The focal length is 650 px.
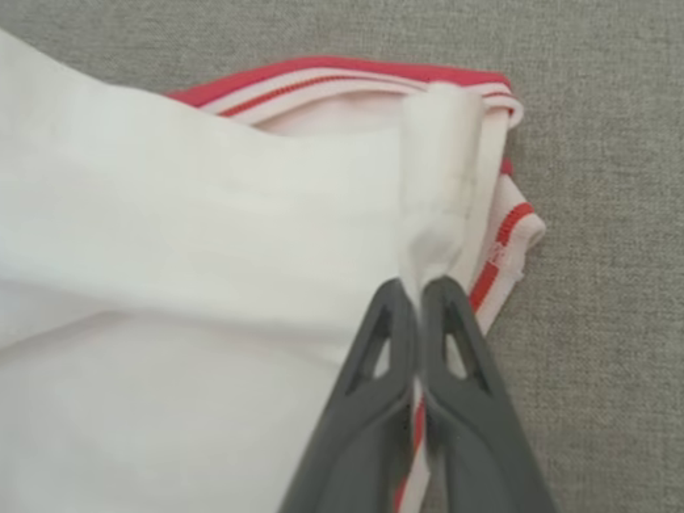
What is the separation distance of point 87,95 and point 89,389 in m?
0.065

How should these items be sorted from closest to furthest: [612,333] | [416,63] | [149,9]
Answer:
1. [612,333]
2. [416,63]
3. [149,9]

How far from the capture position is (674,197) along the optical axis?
150 millimetres

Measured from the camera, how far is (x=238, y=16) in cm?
20.7

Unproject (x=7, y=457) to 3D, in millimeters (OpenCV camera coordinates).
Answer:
(-71, 43, 146)

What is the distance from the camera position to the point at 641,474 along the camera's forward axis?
0.124 metres

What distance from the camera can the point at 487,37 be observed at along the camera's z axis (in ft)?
0.606

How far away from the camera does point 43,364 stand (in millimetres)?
156

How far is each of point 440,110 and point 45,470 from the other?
0.111 m

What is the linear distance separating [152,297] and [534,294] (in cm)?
8.4

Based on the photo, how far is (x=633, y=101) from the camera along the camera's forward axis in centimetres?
16.5

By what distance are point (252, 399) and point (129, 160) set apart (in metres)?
0.058

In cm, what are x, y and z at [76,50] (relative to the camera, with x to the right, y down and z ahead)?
(-8.0, -6.3, 21.3)

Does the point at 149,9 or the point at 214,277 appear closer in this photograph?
the point at 214,277

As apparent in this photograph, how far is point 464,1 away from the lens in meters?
0.193

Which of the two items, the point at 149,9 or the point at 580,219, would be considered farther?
the point at 149,9

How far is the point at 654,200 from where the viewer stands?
0.150 metres

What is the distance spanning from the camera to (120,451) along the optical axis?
0.144 meters

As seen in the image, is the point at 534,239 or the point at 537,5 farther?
the point at 537,5

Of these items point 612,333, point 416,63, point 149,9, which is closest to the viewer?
point 612,333

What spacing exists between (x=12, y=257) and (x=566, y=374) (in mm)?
119

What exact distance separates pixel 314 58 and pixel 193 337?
0.087 meters

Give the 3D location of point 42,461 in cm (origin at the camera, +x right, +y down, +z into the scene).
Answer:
(-6.3, 4.4, 14.5)
